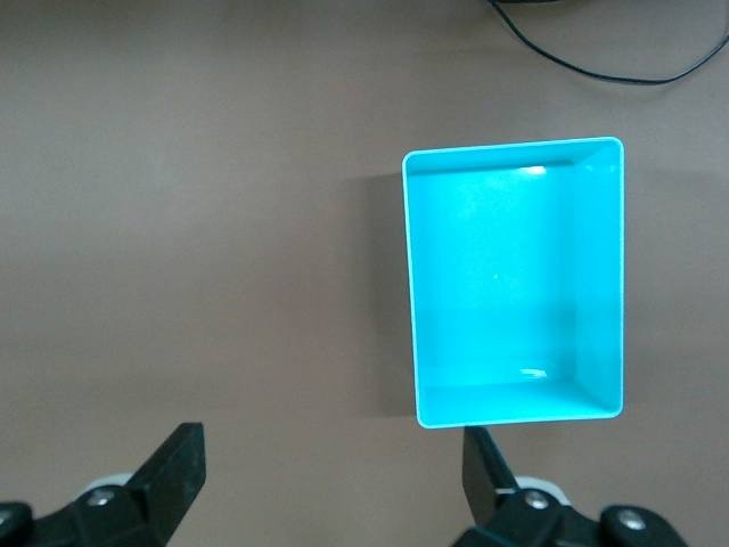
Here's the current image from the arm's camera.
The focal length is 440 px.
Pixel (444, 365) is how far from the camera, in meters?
0.613 meters

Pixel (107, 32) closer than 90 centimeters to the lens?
yes

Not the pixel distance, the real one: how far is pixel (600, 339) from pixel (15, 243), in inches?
31.6 inches

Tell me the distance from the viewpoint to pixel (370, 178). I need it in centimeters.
58.5 centimeters

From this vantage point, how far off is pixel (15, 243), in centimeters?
60.9 centimeters

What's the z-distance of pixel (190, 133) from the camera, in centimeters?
58.5 centimeters

